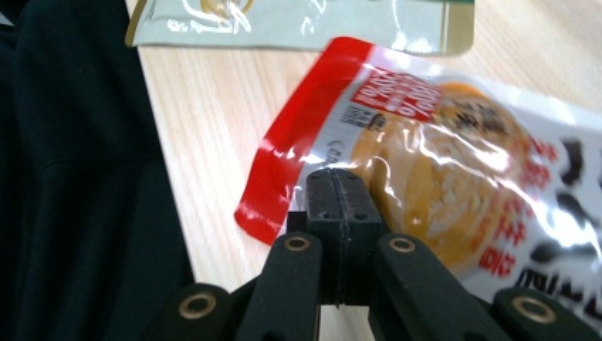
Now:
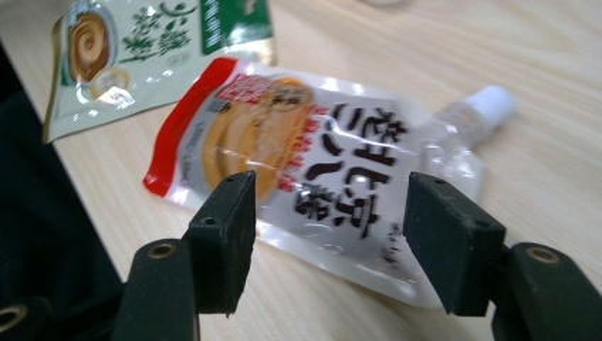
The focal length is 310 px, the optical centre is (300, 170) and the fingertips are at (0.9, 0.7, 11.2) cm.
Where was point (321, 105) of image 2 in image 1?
[539, 141]
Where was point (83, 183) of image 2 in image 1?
[164, 116]
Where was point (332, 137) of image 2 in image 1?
[577, 199]
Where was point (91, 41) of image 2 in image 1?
out of view
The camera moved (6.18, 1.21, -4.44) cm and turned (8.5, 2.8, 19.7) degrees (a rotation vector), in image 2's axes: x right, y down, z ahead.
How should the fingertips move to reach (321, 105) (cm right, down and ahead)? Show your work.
Match in image 1: (539, 141)
Lens distortion: small
Corrected for the turn = (539, 141) rotated by (-8.5, -2.8, -19.7) degrees = (497, 114)
Parallax in x = 497 - 321 = 176 px
Pixels from centre = 497 - 300 = 197 px
Depth = (focal length * move right - pixels from centre * move ahead) / parallax = (310 * 6.18 - 197 * (-4.44)) / 176 = (1915.8 - (-874.68)) / 176 = 2790.48 / 176 = 15.9 cm
Right of the camera = (x - centre x) * depth / focal length = (321 - 300) * 15.9 / 310 = 1.1 cm
Down from the camera = (y - centre y) * depth / focal length = (105 - 170) * 15.9 / 310 = -3.3 cm
From the fingertips = (right, down, depth) - fingertips = (1.1, -3.3, 15.9) - (0.9, 0.7, 11.2) = (0.2, -4.0, 4.7) cm
Between the fingers? no
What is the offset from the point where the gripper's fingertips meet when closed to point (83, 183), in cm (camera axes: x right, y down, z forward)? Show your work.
Match in image 1: (164, 116)
Lens distortion: small
Corrected for the turn = (164, 116) rotated by (-8.5, -2.8, -19.7) degrees = (144, 213)
Parallax in x = 144 - 83 = 61 px
Pixels from centre = 144 - 300 = -156 px
Depth = (focal length * move right - pixels from centre * move ahead) / parallax = (310 * 6.18 - (-156) * (-4.44)) / 61 = (1915.8 - 692.64) / 61 = 1223.16 / 61 = 20.1 cm
Right of the camera ≈ -14.3 cm
Down from the camera ≈ 0.9 cm
From the fingertips = (right, down, depth) - fingertips = (-14.3, 0.9, 20.1) - (0.9, 0.7, 11.2) = (-15.2, 0.2, 8.9) cm
Between the fingers? no
